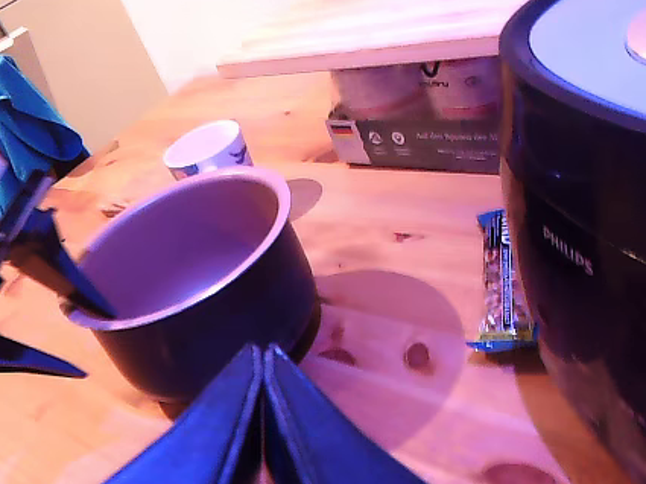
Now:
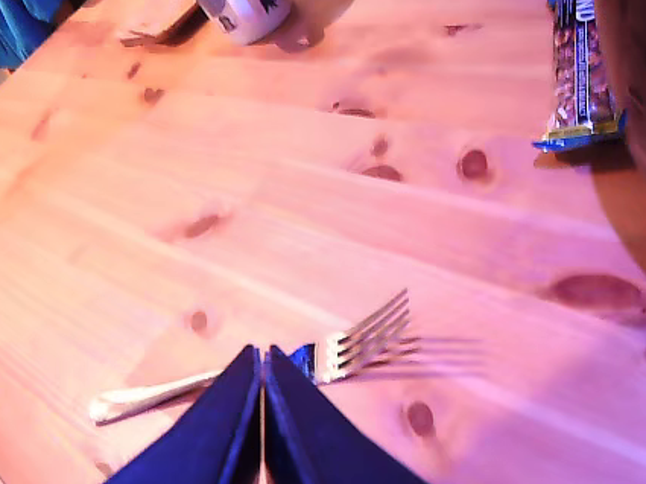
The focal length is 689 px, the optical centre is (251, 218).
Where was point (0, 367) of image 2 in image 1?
out of view
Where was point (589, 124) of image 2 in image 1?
[512, 330]
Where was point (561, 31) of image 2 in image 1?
[490, 250]
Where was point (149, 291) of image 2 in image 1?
[113, 452]
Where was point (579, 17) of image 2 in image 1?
[504, 240]
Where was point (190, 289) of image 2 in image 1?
hidden
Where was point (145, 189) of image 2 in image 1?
hidden
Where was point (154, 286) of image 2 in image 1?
[118, 448]
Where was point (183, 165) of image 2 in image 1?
hidden
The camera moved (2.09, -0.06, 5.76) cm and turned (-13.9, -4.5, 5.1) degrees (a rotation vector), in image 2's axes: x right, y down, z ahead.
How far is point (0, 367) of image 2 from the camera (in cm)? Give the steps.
In image 1: out of view, so can't triangulate
Estimated depth ≈ 50.5 cm
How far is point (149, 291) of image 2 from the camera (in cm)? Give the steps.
In image 1: (113, 452)
Lens distortion: small
With the camera's turn undone = (113, 452) rotated by (13.9, 4.5, -5.1) degrees = (187, 283)
Parallax in x = 187 - 149 = 38 px
Pixels from centre = 187 - 251 = -64 px
Depth = (focal length * move right - pixels from centre * move ahead) / parallax = (689 * 2.09 - (-64) * 5.76) / 38 = (1440.01 - (-368.64)) / 38 = 1808.65 / 38 = 47.6 cm
